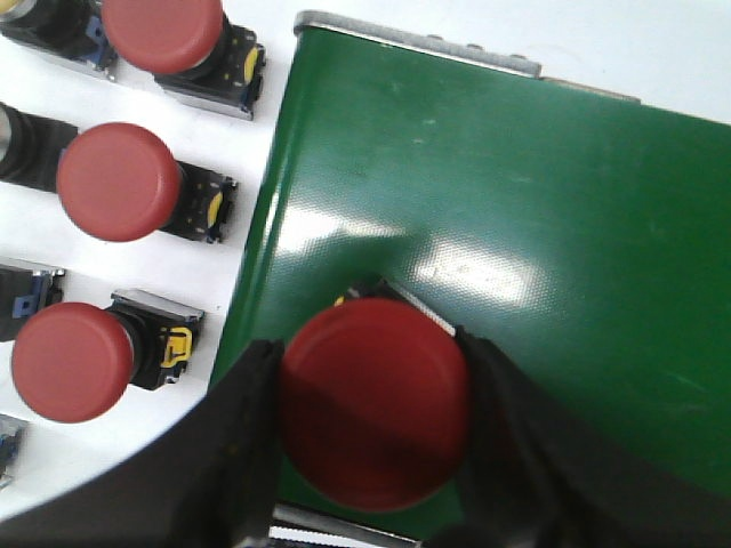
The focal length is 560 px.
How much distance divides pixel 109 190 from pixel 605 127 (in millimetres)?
155

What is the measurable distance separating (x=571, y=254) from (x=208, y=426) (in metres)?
0.13

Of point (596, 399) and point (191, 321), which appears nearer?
point (596, 399)

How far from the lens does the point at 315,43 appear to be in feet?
0.59

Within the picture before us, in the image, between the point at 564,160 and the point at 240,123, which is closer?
the point at 564,160

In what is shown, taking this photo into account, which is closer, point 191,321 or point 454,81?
point 454,81

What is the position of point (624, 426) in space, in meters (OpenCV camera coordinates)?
(0.079, 0.055, 0.173)

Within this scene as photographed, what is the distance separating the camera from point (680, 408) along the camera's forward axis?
173 mm

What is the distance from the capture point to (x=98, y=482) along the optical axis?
2.65 inches

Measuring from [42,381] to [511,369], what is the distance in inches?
5.81

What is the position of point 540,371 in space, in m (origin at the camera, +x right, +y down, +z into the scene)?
(0.054, 0.038, 0.175)

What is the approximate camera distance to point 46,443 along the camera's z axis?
25.3 cm

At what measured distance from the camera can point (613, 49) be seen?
0.801ft

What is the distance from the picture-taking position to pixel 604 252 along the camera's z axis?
17.5cm

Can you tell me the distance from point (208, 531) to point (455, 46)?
0.502 feet

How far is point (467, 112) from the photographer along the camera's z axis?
0.18 meters

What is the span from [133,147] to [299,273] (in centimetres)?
6.4

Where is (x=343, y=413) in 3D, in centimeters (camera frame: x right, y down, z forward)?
(-0.4, 3.1, 10.6)

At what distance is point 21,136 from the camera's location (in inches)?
7.88

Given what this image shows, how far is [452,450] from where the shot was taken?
0.346 ft
